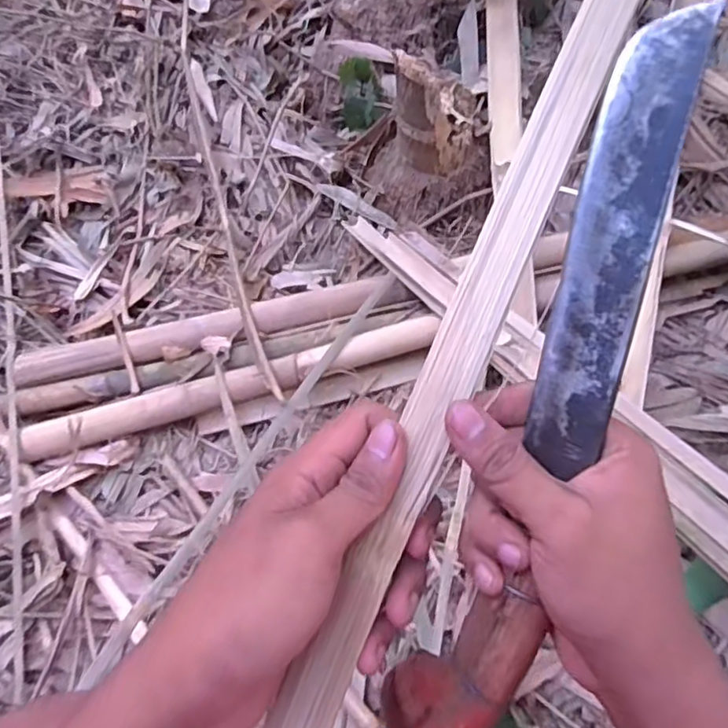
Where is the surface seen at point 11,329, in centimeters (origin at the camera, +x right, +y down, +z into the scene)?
(-49.6, -5.8, 91.6)

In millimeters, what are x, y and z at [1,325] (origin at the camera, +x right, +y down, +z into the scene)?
(-534, -68, 957)

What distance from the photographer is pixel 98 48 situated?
121.6 cm

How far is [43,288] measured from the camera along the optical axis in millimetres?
978

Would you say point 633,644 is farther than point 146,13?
No

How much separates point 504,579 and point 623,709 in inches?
2.36

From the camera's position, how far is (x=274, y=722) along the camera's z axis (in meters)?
0.272

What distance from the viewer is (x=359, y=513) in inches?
10.06

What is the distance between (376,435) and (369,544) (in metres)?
0.044

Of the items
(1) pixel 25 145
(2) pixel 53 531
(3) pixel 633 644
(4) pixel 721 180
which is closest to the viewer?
(3) pixel 633 644

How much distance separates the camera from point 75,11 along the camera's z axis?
1.271 m

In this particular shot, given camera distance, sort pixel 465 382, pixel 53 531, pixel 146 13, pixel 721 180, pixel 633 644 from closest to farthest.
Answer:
1. pixel 633 644
2. pixel 465 382
3. pixel 53 531
4. pixel 721 180
5. pixel 146 13

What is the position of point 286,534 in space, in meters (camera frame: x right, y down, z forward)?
(-0.027, 0.059, 0.238)

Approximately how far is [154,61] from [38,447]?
2.561 ft

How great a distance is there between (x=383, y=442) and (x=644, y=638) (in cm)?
12.0

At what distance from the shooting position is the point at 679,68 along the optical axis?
22.8cm

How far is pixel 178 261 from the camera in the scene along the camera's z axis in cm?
102.6

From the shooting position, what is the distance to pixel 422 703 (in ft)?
0.988

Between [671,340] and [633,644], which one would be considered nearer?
[633,644]

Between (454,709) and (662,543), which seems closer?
(662,543)

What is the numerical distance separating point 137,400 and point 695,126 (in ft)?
3.091

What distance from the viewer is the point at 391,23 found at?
3.415ft

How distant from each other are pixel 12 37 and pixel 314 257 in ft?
2.804
